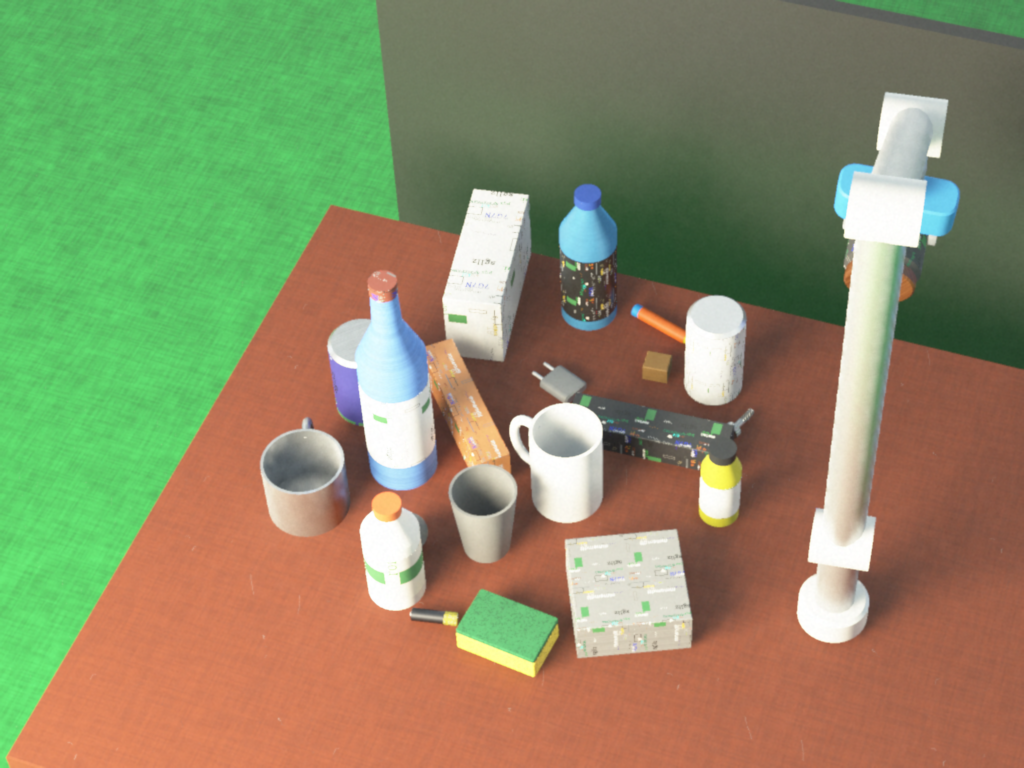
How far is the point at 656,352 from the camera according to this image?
99.18 inches

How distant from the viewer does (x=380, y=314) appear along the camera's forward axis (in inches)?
88.30

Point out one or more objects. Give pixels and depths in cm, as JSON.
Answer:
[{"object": "bottle", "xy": [588, 262], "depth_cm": 248.7}]

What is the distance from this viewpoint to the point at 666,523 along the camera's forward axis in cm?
238.5

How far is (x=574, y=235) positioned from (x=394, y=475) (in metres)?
0.34

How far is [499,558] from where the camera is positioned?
2.36m

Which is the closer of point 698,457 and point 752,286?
point 698,457

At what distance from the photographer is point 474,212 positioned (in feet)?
8.44

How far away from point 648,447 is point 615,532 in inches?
4.35

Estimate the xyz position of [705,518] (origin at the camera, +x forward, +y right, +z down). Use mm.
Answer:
(2380, 212, 148)

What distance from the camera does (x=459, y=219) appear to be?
9.801ft

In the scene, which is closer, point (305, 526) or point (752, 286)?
point (305, 526)

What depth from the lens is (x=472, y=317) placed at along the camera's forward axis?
8.195 ft

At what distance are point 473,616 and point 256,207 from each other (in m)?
1.61

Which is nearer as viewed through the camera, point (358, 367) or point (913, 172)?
point (913, 172)

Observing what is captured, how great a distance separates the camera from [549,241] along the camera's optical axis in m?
2.96

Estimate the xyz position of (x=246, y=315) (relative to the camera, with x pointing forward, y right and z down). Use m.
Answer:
(3.567, -0.437, -0.113)

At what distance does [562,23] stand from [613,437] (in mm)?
550
